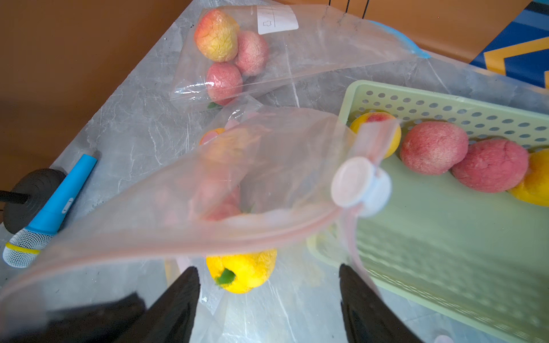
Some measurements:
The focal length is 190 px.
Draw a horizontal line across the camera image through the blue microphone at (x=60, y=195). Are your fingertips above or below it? The fingertips appear below the blue microphone at (x=60, y=195) in the camera image.
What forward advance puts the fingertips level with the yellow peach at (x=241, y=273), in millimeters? Depth-wise, along the approach, the yellow peach at (x=241, y=273) lies in front of the fingers by 39 mm.
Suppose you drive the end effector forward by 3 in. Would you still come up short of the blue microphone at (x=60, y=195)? yes
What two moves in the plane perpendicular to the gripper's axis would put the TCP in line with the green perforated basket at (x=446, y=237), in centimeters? In the end effector's frame, pointing the fingers straight at the green perforated basket at (x=446, y=237) calls for a shift of 22.8 cm to the right and 9.8 cm down.
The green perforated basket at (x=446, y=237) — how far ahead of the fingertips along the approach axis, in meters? Depth-wise, along the approach, the green perforated basket at (x=446, y=237) lies in front of the fingers by 0.124 m.
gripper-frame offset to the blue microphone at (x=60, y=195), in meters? The hand-frame displacement from the fingertips to the blue microphone at (x=60, y=195) is 0.349 m to the left, 0.095 m down and 0.201 m forward.
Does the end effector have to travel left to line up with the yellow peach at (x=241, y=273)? yes
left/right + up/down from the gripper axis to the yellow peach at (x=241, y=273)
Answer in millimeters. The alignment correction needed for the yellow peach at (x=241, y=273) in the end effector's frame is 22 mm to the left and 51 mm down.
